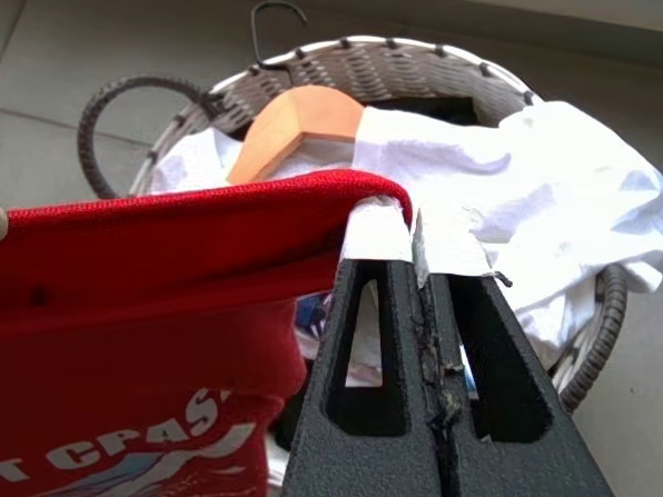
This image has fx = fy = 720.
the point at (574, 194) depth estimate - 47.7 cm
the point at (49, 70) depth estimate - 107.9 cm
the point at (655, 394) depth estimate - 76.1 cm
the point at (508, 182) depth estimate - 49.9 cm
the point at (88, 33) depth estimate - 107.9 cm
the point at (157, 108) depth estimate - 101.9 cm
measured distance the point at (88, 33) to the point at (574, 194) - 84.8 cm
